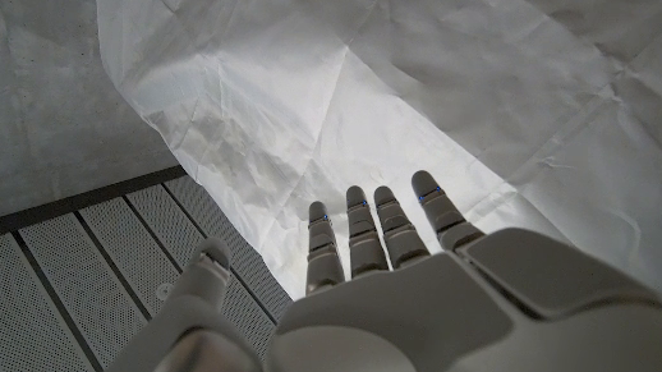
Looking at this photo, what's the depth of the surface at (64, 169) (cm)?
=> 111.3 cm
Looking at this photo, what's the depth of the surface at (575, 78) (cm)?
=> 28.2 cm
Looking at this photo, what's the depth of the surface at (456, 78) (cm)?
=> 32.1 cm
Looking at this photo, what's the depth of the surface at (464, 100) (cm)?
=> 32.0 cm
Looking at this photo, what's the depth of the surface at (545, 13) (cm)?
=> 28.8 cm
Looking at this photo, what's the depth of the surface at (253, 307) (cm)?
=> 124.8 cm
